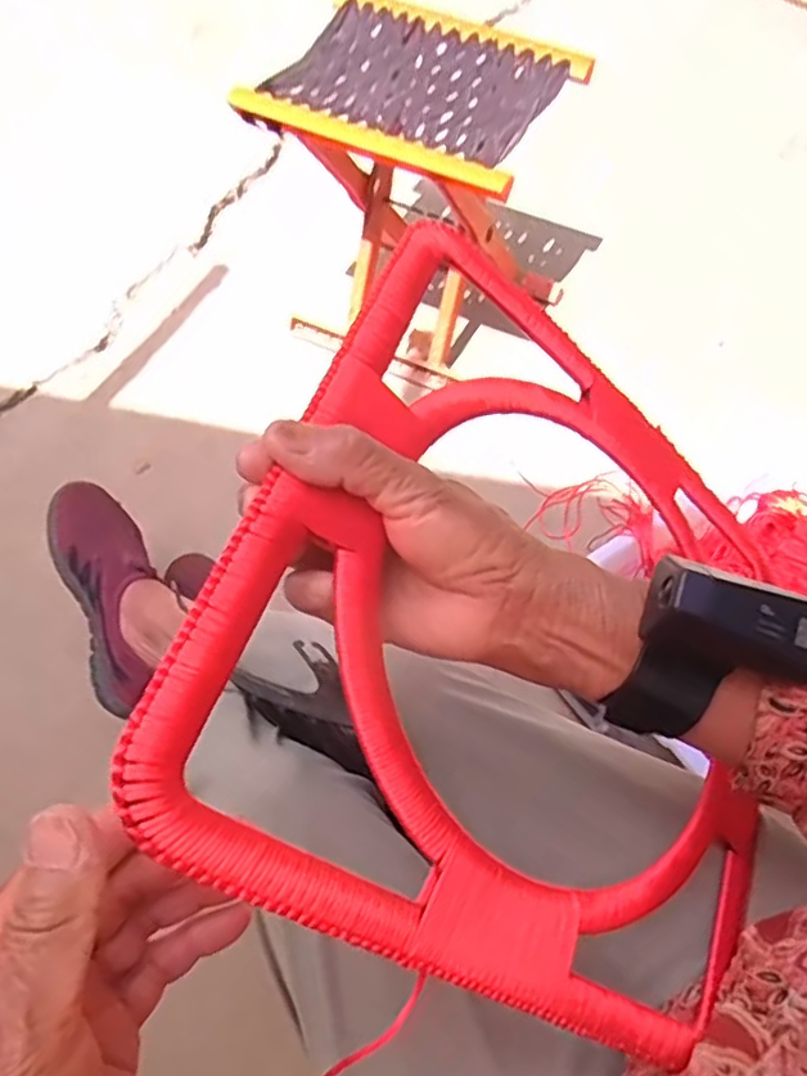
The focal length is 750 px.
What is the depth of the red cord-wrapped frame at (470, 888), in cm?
37.5
